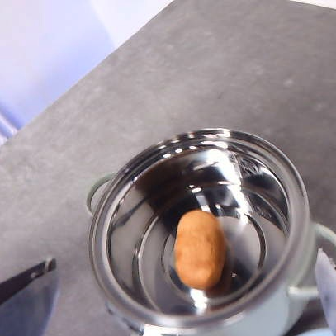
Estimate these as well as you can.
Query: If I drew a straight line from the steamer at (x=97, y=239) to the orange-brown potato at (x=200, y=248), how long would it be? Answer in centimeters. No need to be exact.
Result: ~11 centimeters
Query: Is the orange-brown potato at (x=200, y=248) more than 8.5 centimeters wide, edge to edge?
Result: no
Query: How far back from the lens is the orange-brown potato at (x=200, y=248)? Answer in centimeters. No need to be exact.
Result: Estimated at 40 centimeters.
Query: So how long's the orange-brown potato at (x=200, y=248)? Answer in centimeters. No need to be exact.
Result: That's around 9 centimeters.
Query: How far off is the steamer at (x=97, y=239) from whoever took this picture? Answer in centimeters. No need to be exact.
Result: 41 centimeters or so.
